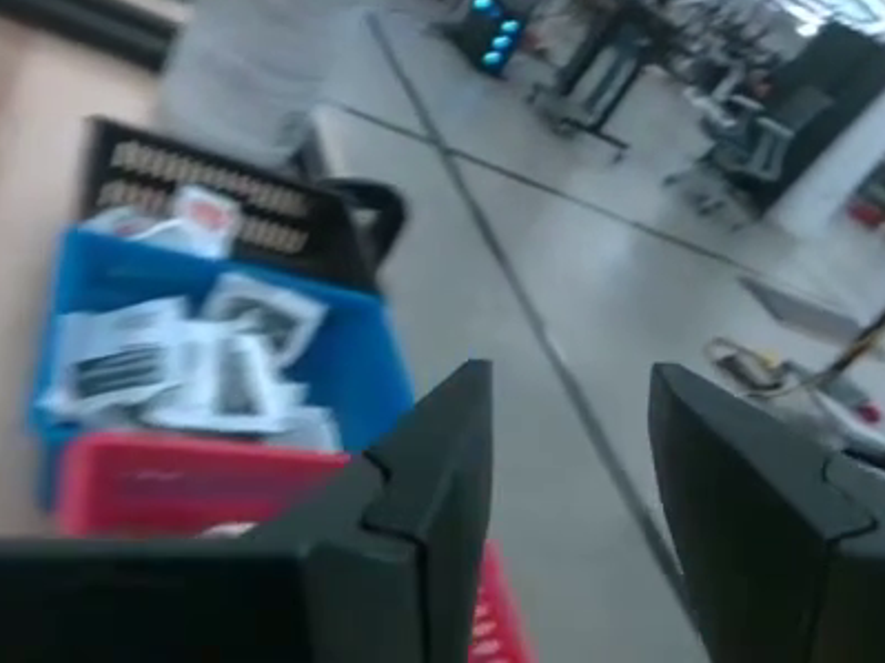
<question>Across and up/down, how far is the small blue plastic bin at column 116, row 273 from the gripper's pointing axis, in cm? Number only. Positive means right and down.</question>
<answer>[-18.0, 5.6]</answer>
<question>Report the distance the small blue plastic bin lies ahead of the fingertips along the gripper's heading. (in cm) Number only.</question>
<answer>19.4</answer>
